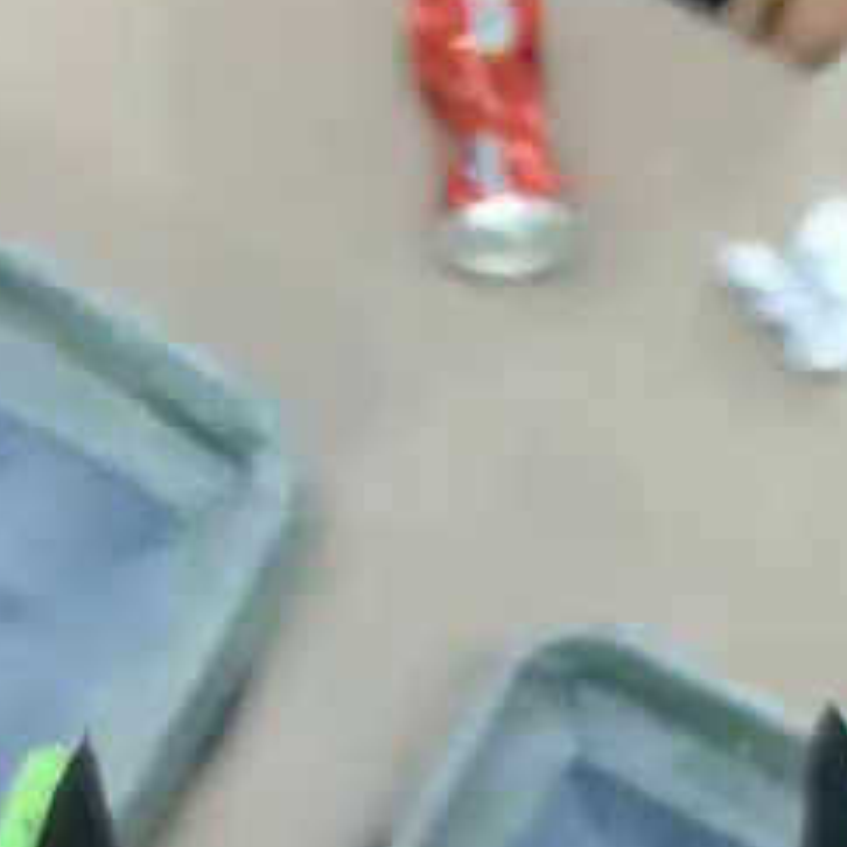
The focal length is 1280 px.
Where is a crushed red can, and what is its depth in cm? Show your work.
Position in the image: (474, 5)
Opposite edges: (435, 116), (542, 101)
Size in pixels = sqrt((542 - 435)^2 + (116 - 101)^2) = 108 px
Physical size ≈ 4.1 cm
Distance from the camera = focal length * physical size / size in pixels = 1280 * 4.1 / 108 = 48.6 cm
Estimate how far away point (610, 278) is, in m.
0.494
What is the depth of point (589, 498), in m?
0.466
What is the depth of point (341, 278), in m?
0.488
